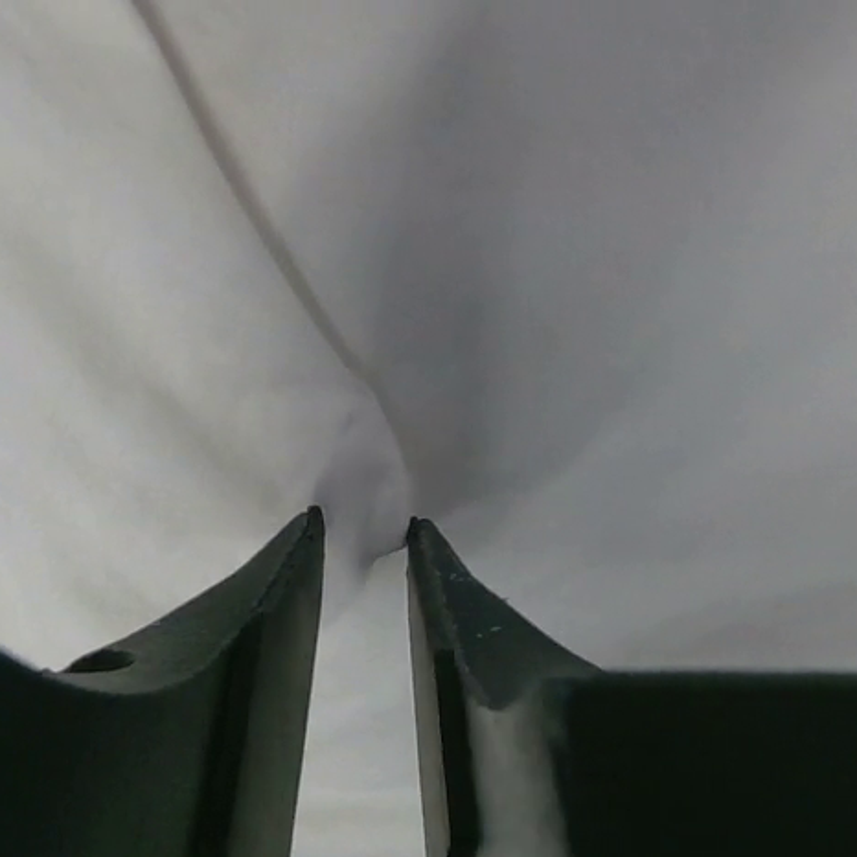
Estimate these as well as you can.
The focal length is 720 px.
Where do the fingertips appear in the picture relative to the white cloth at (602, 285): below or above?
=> below
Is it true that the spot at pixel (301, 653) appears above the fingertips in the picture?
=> no
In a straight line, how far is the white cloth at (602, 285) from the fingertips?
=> ~2.6 inches
